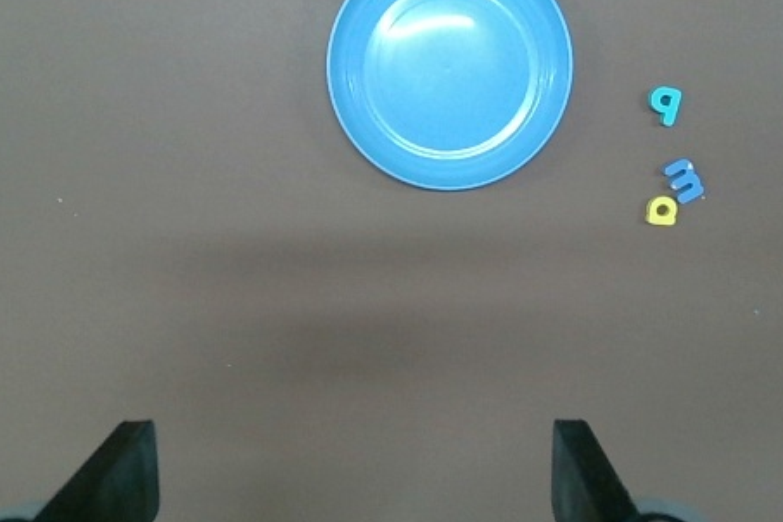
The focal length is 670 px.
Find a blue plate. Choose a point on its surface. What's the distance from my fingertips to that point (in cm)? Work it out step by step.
Where the fingertips would meet: at (357, 435), depth ≈ 16.4 cm
Blue plate: at (450, 44), depth ≈ 54.9 cm
Ahead = object depth - fingertip depth = 54.9 - 16.4 = 38.5 cm
Right of the fingertips ≈ 5.2 cm
Down from the fingertips ≈ -17.5 cm
Total distance = √(ahead² + right² + down²) = √(38.5² + 5.2² + (-17.5)²) = 42.6 cm
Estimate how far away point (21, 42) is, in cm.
54.5
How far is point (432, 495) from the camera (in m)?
0.612
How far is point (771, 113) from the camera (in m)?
0.574
